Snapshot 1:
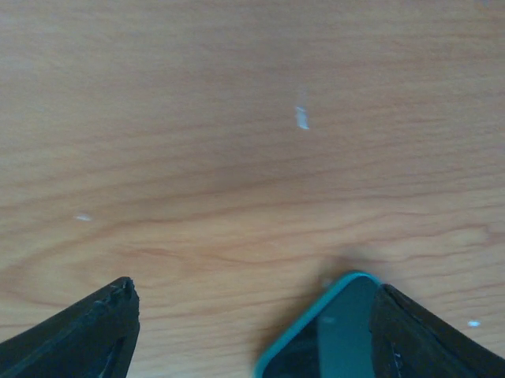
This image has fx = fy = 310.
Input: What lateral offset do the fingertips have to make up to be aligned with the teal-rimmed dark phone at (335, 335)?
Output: Roughly 1.4 in to the right for the teal-rimmed dark phone at (335, 335).
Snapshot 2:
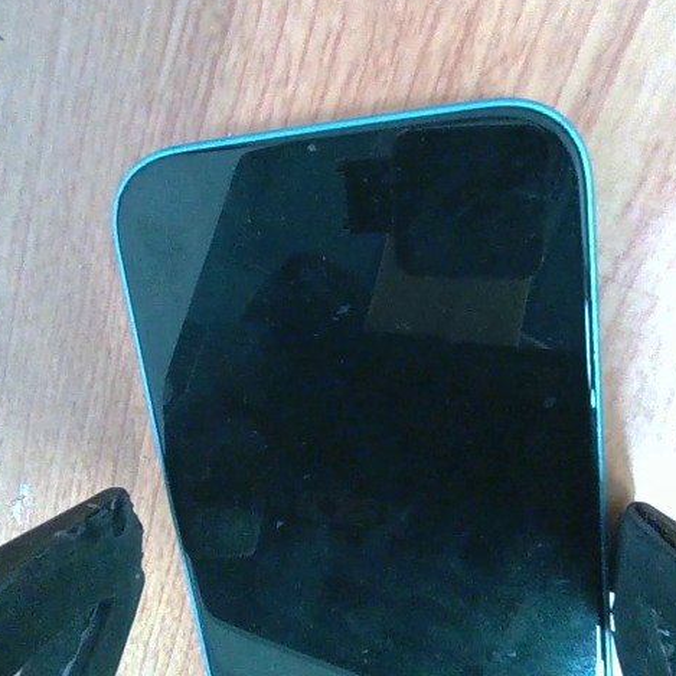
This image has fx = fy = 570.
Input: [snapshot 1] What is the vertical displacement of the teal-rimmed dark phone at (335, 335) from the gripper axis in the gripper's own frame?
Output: A correction of 1.9 in down.
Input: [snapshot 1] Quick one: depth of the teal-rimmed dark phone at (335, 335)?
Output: About 5.4 in from the camera.
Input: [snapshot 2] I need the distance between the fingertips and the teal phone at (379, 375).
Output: 1.0 in away.
